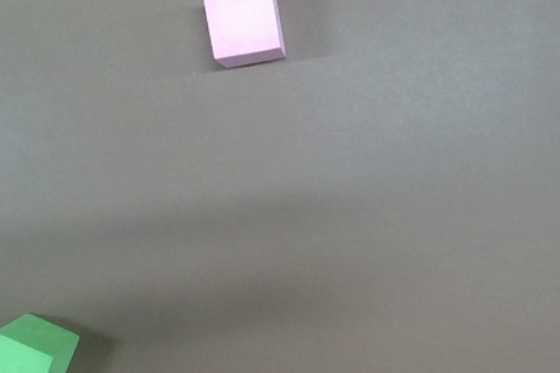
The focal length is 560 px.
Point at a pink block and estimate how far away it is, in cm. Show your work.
Pixel: (241, 9)
Opposite edges: (208, 29), (278, 16)
Size in the image = √((278 − 208)² + (29 − 16)²) = 71 px
Real size ≈ 6.2 cm
Depth = focal length × real size / size in the image = 560 × 6.2 / 71 = 48.9 cm
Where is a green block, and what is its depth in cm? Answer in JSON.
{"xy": [28, 356], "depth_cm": 52.5}
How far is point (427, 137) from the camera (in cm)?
55.3
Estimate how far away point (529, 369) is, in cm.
58.7
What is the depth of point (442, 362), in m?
0.587
